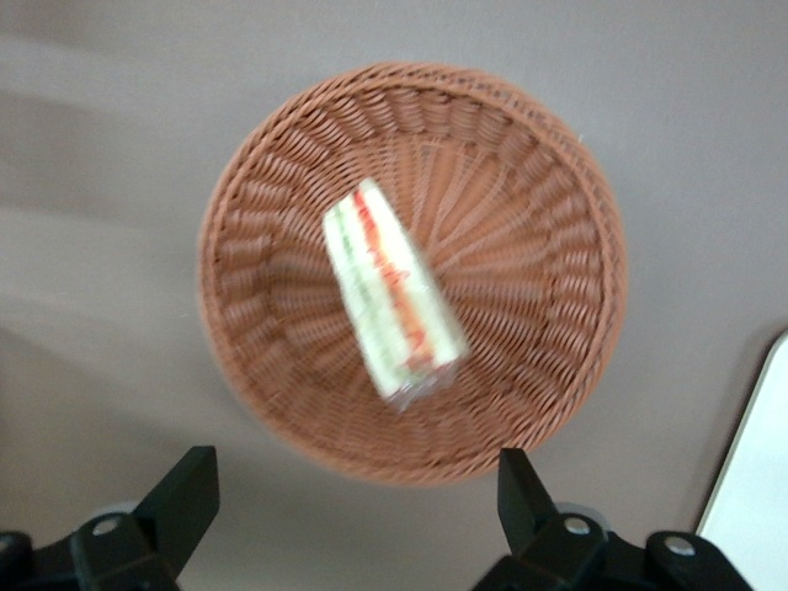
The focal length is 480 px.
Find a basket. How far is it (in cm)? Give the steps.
Pixel: (505, 203)
Edges: (200, 273), (624, 273)
Span in the image = 624 - 200 = 424 px
True span ~ 28.6 cm
Distance = focal length * true span / span in the image = 480 * 28.6 / 424 = 32.4 cm
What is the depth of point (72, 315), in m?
0.402
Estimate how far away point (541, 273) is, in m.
0.358
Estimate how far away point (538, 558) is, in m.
0.091
